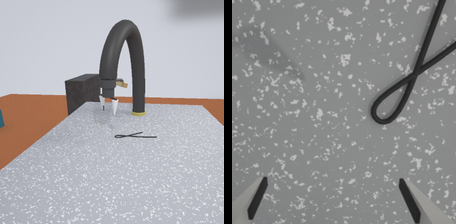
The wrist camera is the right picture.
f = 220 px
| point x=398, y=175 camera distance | 10 inches |
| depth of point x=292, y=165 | 10 inches |
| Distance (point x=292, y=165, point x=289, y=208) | 2 inches |
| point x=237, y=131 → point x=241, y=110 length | 1 inch |
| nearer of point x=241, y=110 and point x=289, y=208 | point x=241, y=110 |
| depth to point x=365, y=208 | 10 inches |
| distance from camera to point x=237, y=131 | 9 inches |
